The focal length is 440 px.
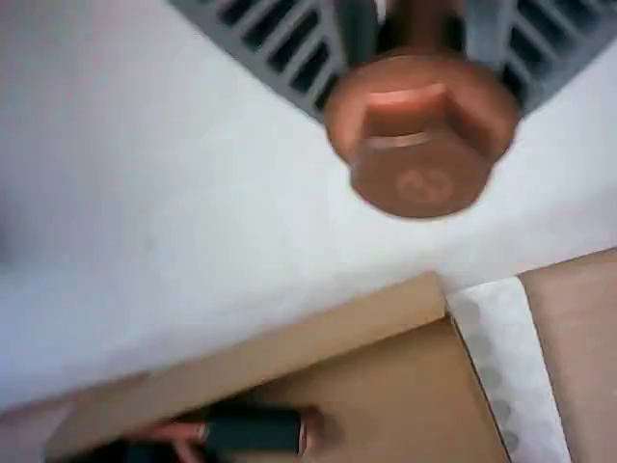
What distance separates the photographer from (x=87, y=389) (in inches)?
12.05

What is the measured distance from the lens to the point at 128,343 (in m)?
0.312

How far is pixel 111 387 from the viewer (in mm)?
308

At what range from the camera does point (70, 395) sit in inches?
12.00
